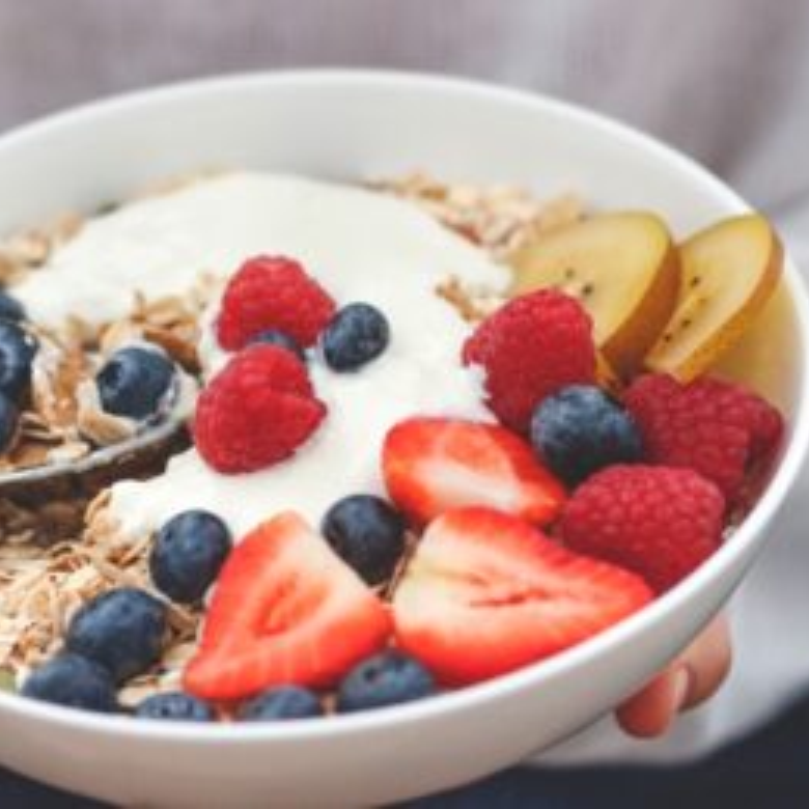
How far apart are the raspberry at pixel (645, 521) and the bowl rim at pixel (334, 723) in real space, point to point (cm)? 5.8
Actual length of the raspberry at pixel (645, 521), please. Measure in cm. 2.3
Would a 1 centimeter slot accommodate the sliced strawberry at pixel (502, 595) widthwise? no
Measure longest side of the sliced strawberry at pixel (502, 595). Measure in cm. 3.7
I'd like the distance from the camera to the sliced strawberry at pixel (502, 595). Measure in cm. 43.5
